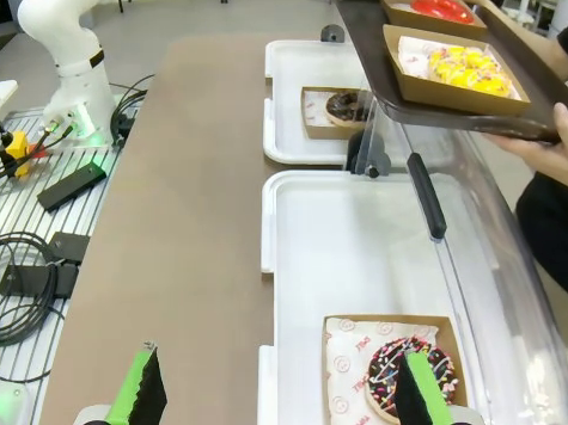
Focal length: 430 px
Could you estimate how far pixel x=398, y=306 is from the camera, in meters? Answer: 0.492
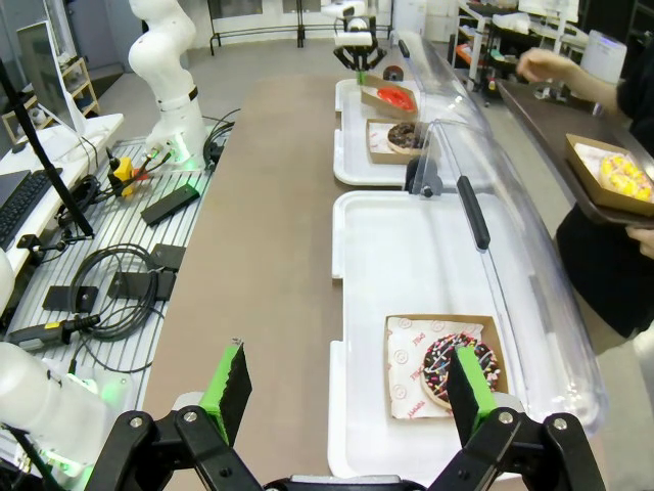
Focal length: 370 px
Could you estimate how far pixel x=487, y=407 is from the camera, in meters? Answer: 0.098
